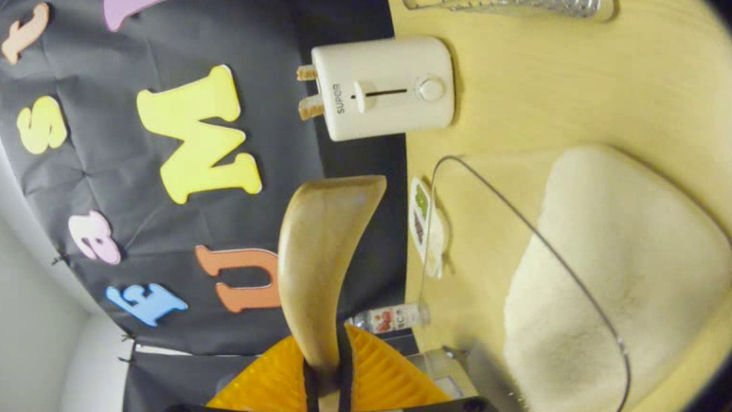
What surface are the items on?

They are on a pale yellowish tabletop in front of a black backdrop.

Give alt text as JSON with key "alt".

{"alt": "A gripper holding a wooden utensil near a white toaster, with colourful letters on a black backdrop."}

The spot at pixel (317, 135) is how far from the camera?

664 mm

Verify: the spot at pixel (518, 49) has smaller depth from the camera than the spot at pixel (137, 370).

Yep

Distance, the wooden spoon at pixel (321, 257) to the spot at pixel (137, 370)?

1537 mm

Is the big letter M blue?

No, it's yellow.

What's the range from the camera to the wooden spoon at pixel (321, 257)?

90 mm

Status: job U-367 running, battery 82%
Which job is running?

The job running is U-367.

